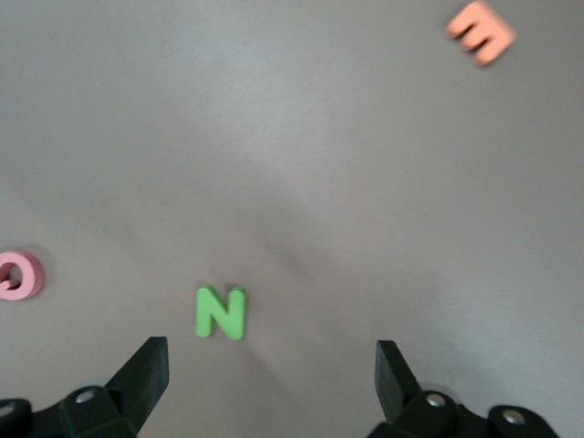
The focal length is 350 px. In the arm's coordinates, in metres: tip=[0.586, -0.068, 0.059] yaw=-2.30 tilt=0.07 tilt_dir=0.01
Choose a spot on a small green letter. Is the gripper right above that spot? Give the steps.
Small green letter: pixel (230, 317)
Going straight down, the gripper lands at: (283, 316)
Error right in the picture ≈ -0.032 m
Error up in the picture ≈ 0.002 m
Picture right, in the arm's axes = (cos(yaw), sin(yaw)) = (cos(-2.30), sin(-2.30)) = (-0.666, -0.746)
Picture up, in the arm's axes = (-sin(yaw), cos(yaw)) = (0.746, -0.666)
Move = error right × picture right + error up × picture up = -0.032 × (-0.666, -0.746) + 0.002 × (0.746, -0.666) = (0.023, 0.023) m
Goal = tip + move = (0.586, -0.068) + (0.023, 0.023) = (0.609, -0.045) m
Length of the move = √(0.023² + 0.023²) = 0.033 m
Lined up (within 0.02 m)? 0.033 ≥ 0.02, so no
